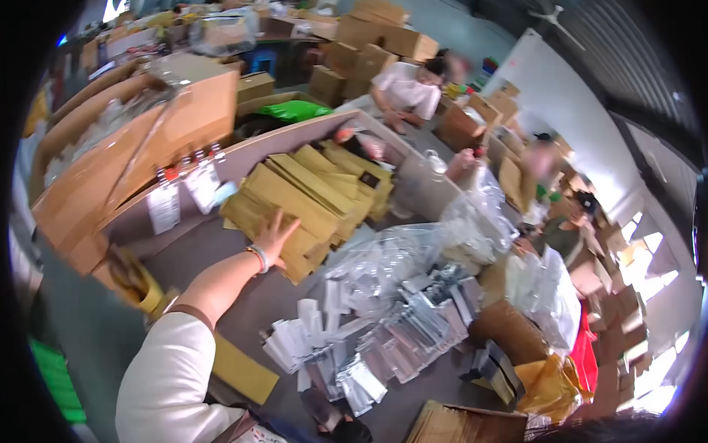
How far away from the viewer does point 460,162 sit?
1.043m

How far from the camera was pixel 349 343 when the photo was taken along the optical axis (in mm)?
517

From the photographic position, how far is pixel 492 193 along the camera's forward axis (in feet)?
3.610

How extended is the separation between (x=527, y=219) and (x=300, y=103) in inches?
70.09

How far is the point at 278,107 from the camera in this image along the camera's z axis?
77.8 centimetres

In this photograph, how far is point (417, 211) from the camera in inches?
34.72

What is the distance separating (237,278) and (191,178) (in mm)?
250

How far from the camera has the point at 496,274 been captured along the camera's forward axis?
686 mm

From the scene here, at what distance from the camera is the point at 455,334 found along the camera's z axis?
514mm

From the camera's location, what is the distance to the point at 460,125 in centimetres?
157.6

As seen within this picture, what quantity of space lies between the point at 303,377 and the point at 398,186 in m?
0.717

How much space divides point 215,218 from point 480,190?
1.207 metres

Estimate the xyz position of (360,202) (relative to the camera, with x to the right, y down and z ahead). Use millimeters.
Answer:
(16, -50, 610)

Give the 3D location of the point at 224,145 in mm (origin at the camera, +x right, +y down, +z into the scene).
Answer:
(-352, -207, 528)

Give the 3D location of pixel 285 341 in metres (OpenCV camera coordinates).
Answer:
(-0.159, 0.272, 0.458)

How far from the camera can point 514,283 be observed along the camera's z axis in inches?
25.32

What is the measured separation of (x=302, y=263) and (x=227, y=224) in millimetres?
247

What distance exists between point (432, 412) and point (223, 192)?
2.606ft
